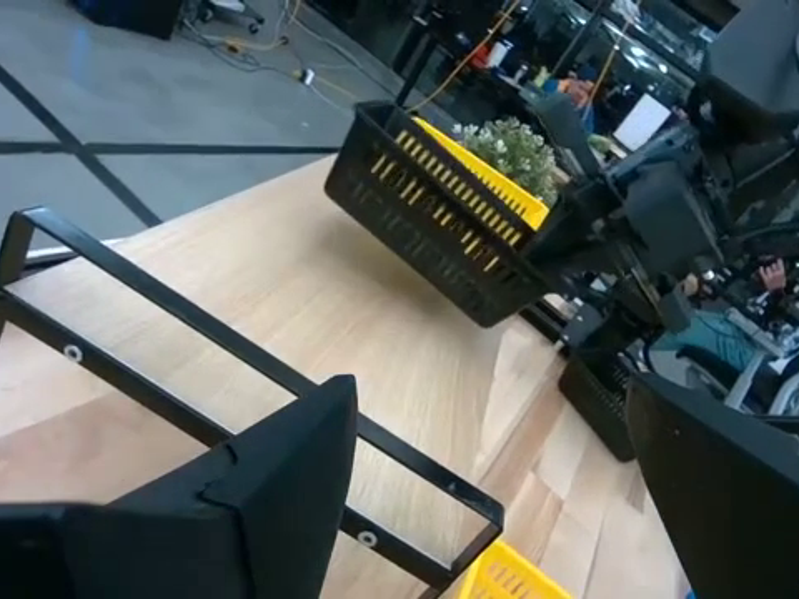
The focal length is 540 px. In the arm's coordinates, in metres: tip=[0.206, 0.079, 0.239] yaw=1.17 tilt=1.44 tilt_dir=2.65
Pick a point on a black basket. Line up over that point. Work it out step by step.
Black basket: at (438, 225)
Going straight down, the gripper lands: below the image
Offset right in the image ≈ 0.015 m
Offset up in the image ≈ 0.226 m
Image right, in the arm's axes = (cos(yaw), sin(yaw)) = (cos(1.17), sin(1.17)) = (0.390, 0.921)
Image up, in the arm's axes = (-sin(yaw), cos(yaw)) = (-0.921, 0.390)
Move = offset right × image right + offset up × image up = 0.015 × (0.390, 0.921) + 0.226 × (-0.921, 0.390) = (-0.202, 0.102) m
Target = tip + move = (0.206, 0.079) + (-0.202, 0.102) = (0.004, 0.181) m
Length of the move = √((-0.202)² + 0.102²) = 0.226 m
Already lined up (within 0.02 m)? 0.226 ≥ 0.02, so no
